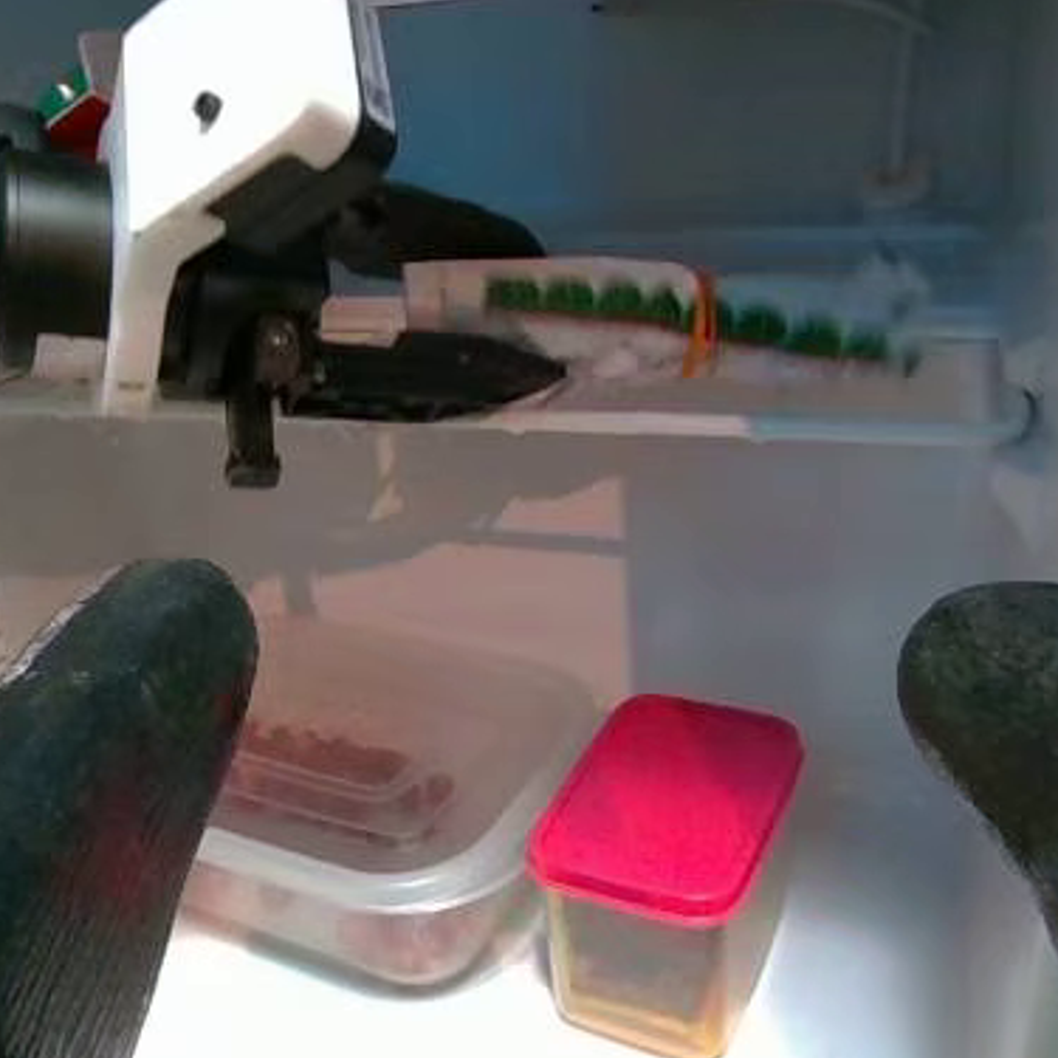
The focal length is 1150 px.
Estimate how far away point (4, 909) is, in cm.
6.1
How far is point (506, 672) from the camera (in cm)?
42.9
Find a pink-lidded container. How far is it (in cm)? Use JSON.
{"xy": [655, 853], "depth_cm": 30.4}
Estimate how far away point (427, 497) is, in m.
0.433
